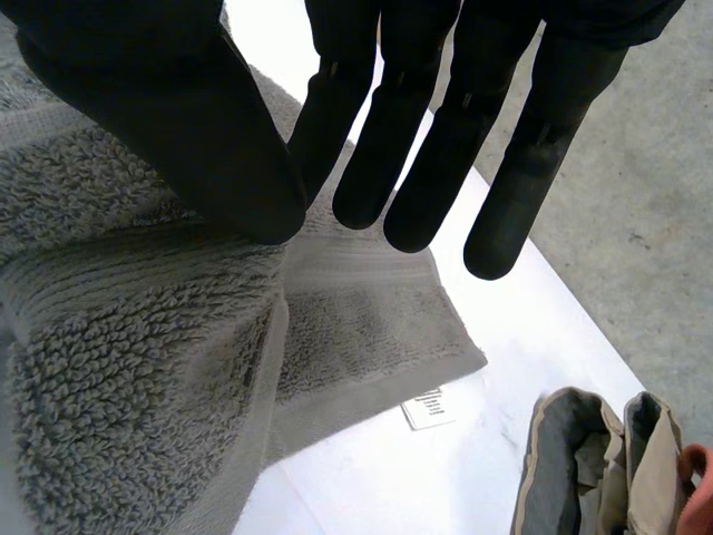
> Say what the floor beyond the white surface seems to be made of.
Concrete
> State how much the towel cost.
Can't tell from the photo
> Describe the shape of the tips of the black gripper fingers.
The fingertips are smoothly rounded.
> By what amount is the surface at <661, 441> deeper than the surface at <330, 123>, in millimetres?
146
